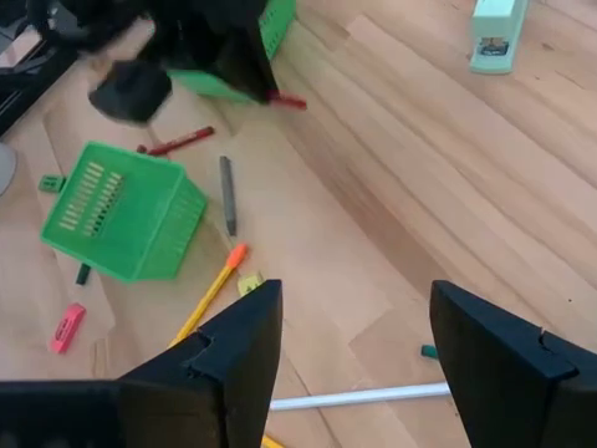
(1) What's the as-the-crow-flies distance from the surface at (392, 113) to the surface at (306, 326) in mm? A rough figure will do. Digits only.
Solution: 199
(2) Depth estimate for the surface at (392, 113), please. Answer in mm. A rough figure will do. Digits only.
Solution: 357
(3) Find the depth of the surface at (306, 326). Answer in mm. A rough figure will do. Digits only.
Solution: 329
(4) I need to know: is the surface at (351, 84) nearer the camera than the surface at (241, 377) is? (yes/no)
Solution: No.
(5) Please compare the surface at (445, 41) and the surface at (245, 320) and say which is nearer to the camera.
Solution: surface at (245, 320)
(6) Could you estimate how far the surface at (407, 98) is from the camera in mm? A rough figure will do. Digits only.
Solution: 355
(7) Quick check: how far is the surface at (407, 98) from the surface at (445, 41) in mm? A rough figure will do. Digits only.
Solution: 64
